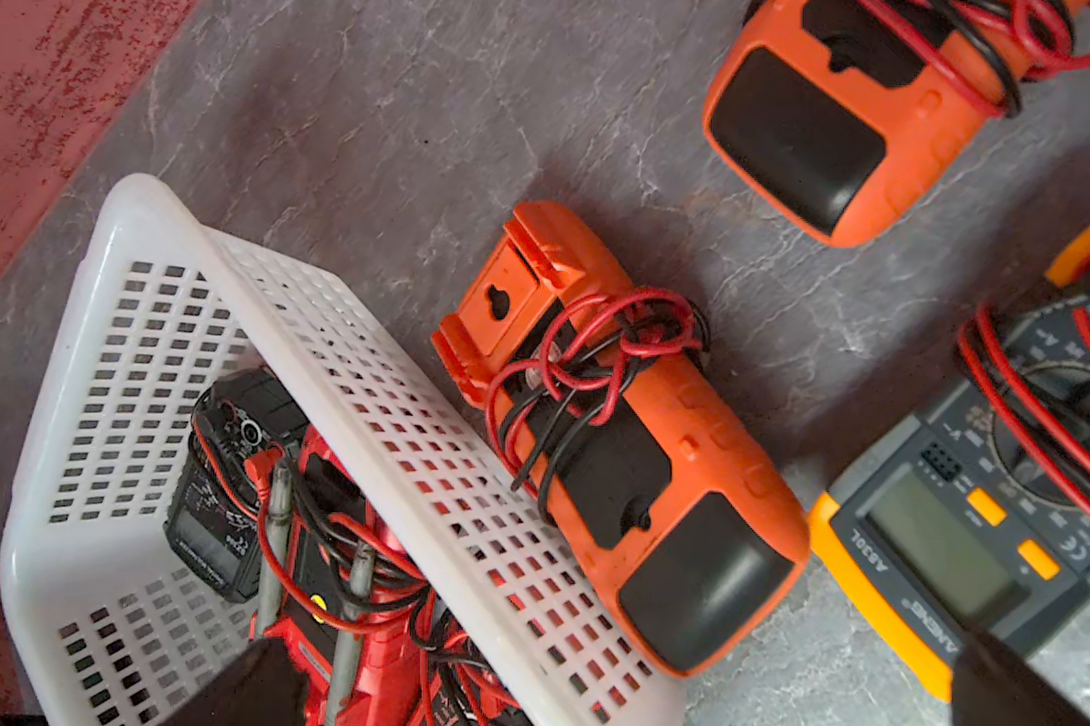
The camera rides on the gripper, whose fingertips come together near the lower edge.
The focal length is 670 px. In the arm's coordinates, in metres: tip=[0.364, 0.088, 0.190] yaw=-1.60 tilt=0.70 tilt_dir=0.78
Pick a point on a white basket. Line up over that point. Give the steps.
White basket: pixel (189, 301)
Where the gripper would land: (849, 462)
Error right in the image ≈ -0.317 m
Error up in the image ≈ 0.044 m
Image right, in the arm's axes = (cos(yaw), sin(yaw)) = (cos(-1.60), sin(-1.60)) = (-0.029, -1.000)
Image up, in the arm's axes = (-sin(yaw), cos(yaw)) = (1.000, -0.029)
Move = error right * image right + error up * image up = -0.317 * (-0.029, -1.000) + 0.044 * (1.000, -0.029) = (0.053, 0.316) m
Goal = tip + move = (0.364, 0.088) + (0.053, 0.316) = (0.417, 0.404) m
Distance to move = sqrt(0.053^2 + 0.316^2) = 0.320 m
Lined up to begin with (within 0.02 m)? 0.320 >= 0.02, so no
